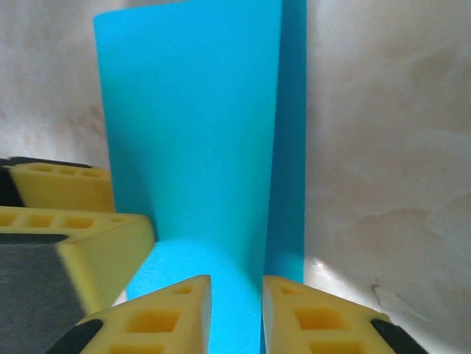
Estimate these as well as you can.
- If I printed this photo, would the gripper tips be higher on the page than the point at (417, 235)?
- no
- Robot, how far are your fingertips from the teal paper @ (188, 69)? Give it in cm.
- 7.5 cm
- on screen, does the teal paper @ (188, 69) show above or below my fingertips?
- above
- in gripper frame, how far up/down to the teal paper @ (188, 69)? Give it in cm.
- up 6.3 cm
